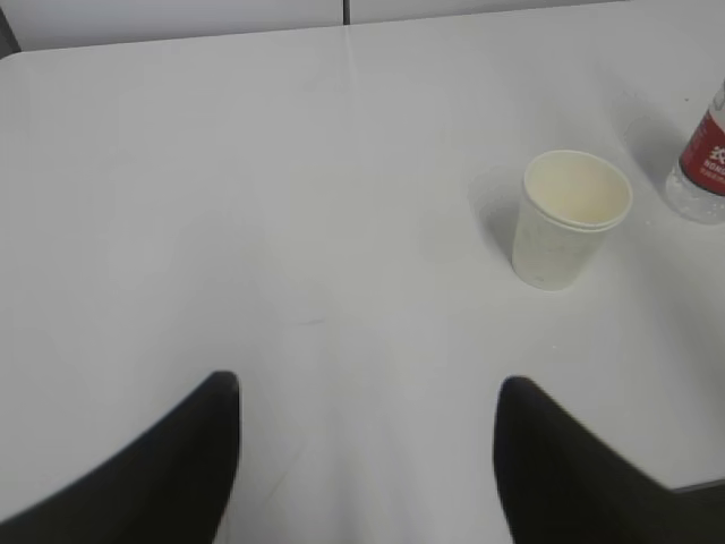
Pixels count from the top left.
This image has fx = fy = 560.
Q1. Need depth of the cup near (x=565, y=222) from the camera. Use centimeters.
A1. Somewhere near 35 centimeters.

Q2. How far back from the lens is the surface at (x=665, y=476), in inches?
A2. It's 13 inches away.

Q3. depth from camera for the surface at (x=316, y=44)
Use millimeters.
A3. Roughly 661 millimeters.

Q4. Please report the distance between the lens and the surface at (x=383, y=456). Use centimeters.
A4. 34 centimeters.

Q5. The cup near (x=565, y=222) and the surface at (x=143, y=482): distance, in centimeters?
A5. Straight line: 32 centimeters.

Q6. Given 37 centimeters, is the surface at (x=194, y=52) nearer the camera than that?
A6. Nope

